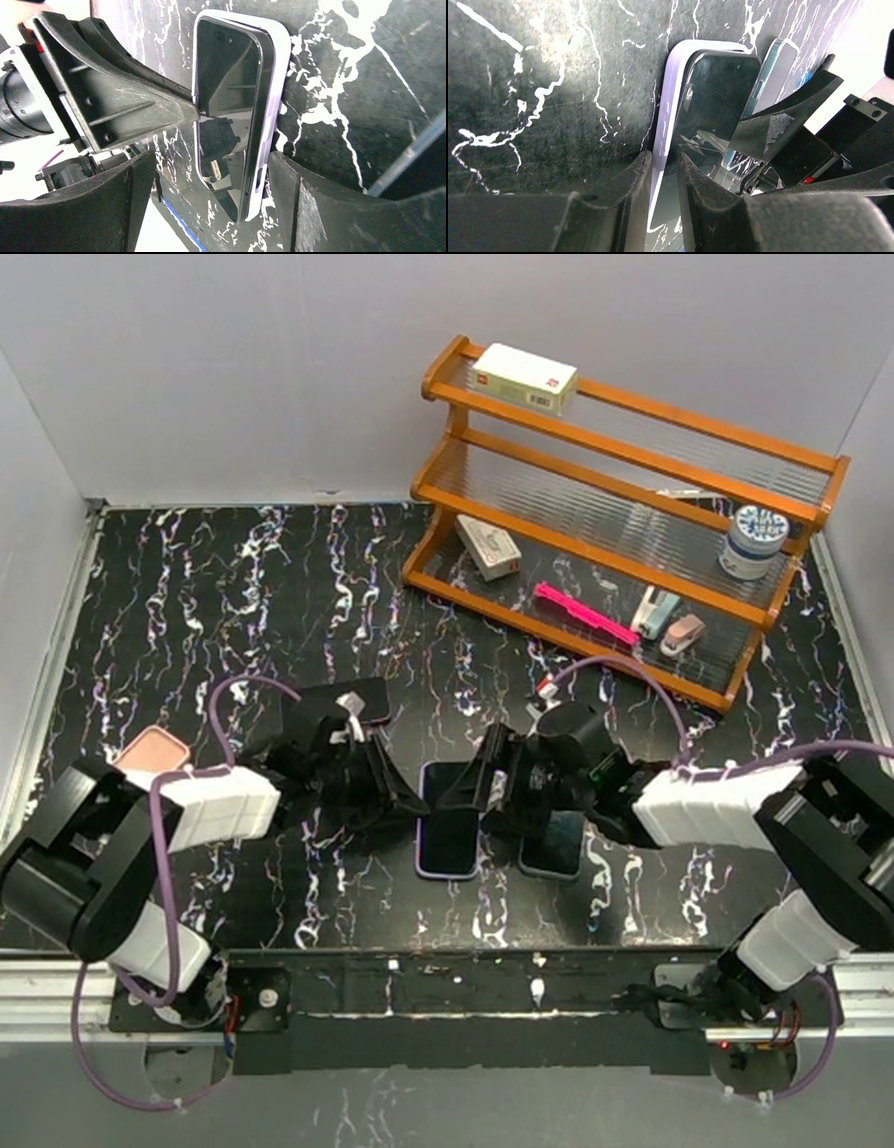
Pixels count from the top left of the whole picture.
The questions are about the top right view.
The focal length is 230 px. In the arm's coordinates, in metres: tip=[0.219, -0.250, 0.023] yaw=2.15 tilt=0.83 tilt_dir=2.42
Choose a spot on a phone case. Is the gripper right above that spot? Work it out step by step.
Phone case: at (664, 110)
Spot straight below the gripper: (663, 155)
Gap right in the picture ≈ 0.004 m
Gap up in the picture ≈ 0.032 m
Picture right, in the arm's axes = (cos(yaw), sin(yaw)) = (cos(2.15), sin(2.15)) = (-0.547, 0.837)
Picture up, in the arm's axes = (-sin(yaw), cos(yaw)) = (-0.837, -0.547)
Move = gap right × picture right + gap up × picture up = 0.004 × (-0.547, 0.837) + 0.032 × (-0.837, -0.547) = (-0.029, -0.014) m
Goal = tip + move = (0.219, -0.250) + (-0.029, -0.014) = (0.190, -0.264) m
Length of the move = √((-0.029)² + (-0.014)²) = 0.032 m
Lined up (within 0.02 m)? 0.032 ≥ 0.02, so no
